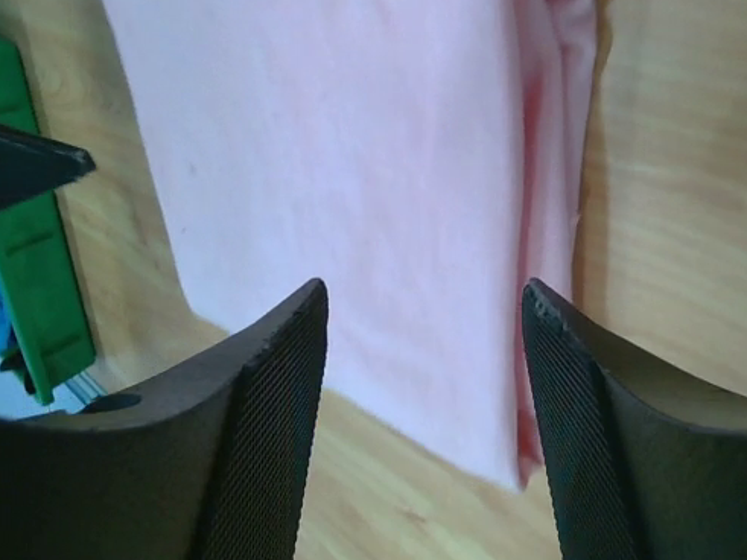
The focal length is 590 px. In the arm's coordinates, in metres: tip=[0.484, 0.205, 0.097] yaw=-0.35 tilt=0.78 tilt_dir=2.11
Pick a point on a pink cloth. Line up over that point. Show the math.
Pink cloth: at (356, 35)
Spot straight below the gripper: (525, 225)
Error right in the image: about -0.068 m
Error up in the image: about 0.054 m
Image right, in the arm's axes = (cos(yaw), sin(yaw)) = (cos(-0.35), sin(-0.35)) = (0.939, -0.343)
Image up, in the arm's axes = (-sin(yaw), cos(yaw)) = (0.343, 0.939)
Move = error right * image right + error up * image up = -0.068 * (0.939, -0.343) + 0.054 * (0.343, 0.939) = (-0.045, 0.074) m
New position = tip + move = (0.484, 0.205) + (-0.045, 0.074) = (0.439, 0.279) m
Length of the move = sqrt((-0.045)^2 + 0.074^2) = 0.087 m
Lined up before moving (within 0.02 m)? 0.087 >= 0.02, so no
